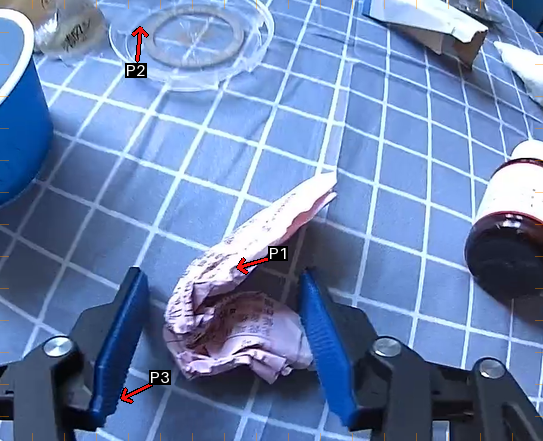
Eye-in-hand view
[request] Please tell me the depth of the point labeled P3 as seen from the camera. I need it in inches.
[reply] 4.1
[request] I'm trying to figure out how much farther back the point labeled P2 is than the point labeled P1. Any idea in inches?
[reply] 3.0
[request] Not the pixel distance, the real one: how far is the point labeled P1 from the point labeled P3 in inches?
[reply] 2.4
